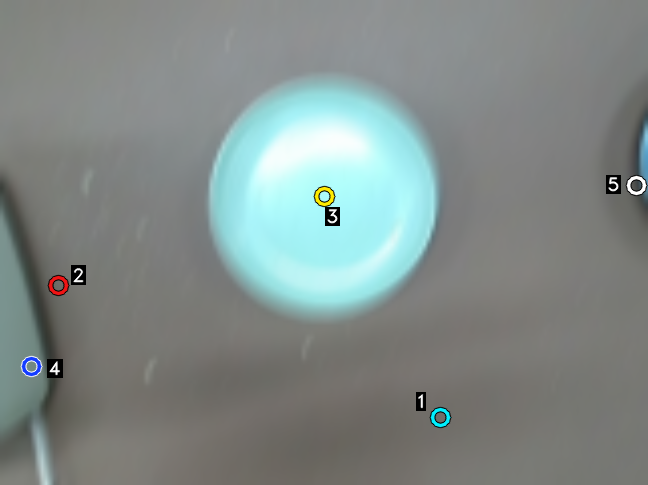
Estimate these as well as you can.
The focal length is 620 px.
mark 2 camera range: 22.5 inches
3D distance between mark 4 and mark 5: 22.1 inches
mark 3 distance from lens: 22.0 inches
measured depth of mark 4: 20.9 inches
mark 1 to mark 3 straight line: 9.3 inches
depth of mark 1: 22.8 inches
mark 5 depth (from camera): 22.0 inches
